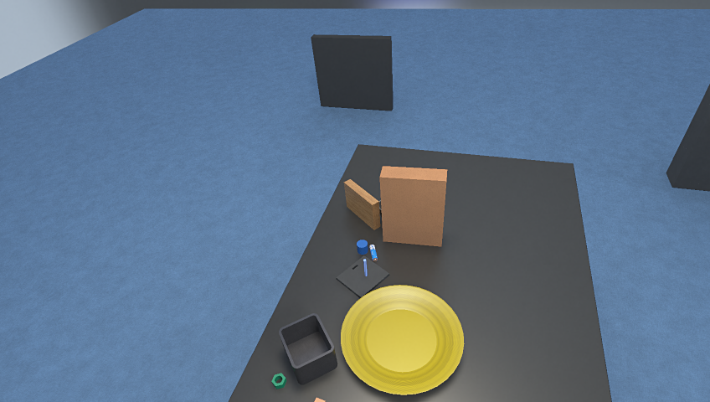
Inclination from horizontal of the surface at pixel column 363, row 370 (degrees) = 22
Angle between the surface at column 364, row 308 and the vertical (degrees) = 68
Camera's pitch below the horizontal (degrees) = 40
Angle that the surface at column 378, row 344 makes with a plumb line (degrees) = 90
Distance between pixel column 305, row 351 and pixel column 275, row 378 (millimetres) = 84
